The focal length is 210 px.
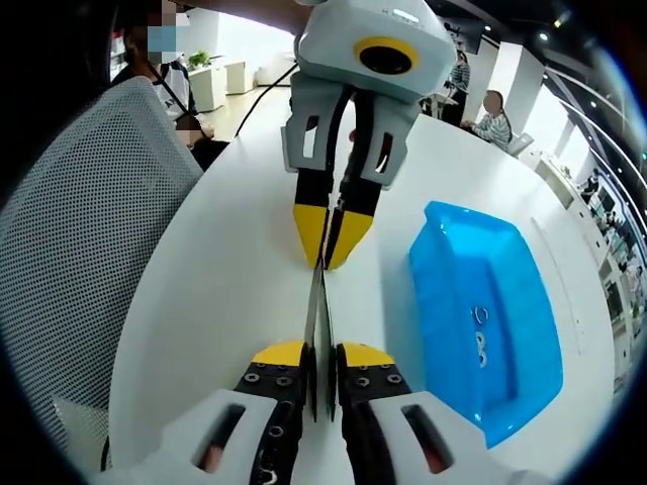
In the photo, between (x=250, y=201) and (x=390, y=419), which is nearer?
(x=390, y=419)

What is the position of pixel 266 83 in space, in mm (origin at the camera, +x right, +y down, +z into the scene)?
(-1158, -3254, 3208)

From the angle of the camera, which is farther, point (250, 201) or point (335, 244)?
point (250, 201)

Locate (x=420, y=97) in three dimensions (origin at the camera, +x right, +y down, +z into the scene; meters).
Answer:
(0.054, -0.085, 0.090)

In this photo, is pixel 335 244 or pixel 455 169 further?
pixel 455 169

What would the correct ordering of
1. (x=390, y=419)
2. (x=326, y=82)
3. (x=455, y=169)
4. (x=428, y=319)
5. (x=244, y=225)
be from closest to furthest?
(x=390, y=419) → (x=326, y=82) → (x=428, y=319) → (x=244, y=225) → (x=455, y=169)

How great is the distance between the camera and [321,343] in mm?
124

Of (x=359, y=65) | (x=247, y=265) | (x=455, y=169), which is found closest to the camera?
(x=359, y=65)

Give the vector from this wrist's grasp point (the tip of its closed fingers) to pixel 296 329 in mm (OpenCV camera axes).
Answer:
(-22, -9, 2)

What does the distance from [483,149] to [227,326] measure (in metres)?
0.74

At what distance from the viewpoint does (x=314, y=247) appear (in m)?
0.14

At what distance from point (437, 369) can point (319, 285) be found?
99mm

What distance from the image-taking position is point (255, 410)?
0.157ft

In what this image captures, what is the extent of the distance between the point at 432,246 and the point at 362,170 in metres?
0.07

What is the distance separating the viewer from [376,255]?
0.565 ft

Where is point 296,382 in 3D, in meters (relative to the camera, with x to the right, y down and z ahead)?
(-0.010, 0.050, 0.068)

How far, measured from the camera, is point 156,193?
6.61 inches

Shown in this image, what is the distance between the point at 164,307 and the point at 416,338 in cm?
18.3

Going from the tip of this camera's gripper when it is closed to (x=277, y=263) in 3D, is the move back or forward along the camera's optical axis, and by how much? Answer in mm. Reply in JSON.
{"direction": "forward", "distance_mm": 31}

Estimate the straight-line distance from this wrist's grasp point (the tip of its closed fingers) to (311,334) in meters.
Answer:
0.01

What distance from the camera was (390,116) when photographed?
0.362ft

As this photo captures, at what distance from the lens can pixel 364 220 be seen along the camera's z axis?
135 mm

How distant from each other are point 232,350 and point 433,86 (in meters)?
0.19

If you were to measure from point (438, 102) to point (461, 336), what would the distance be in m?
2.36

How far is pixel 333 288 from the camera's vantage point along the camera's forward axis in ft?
0.49

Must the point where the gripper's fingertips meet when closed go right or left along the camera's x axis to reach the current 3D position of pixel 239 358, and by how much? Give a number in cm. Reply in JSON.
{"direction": "left", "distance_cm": 5.6}

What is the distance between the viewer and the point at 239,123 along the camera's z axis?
199.7cm
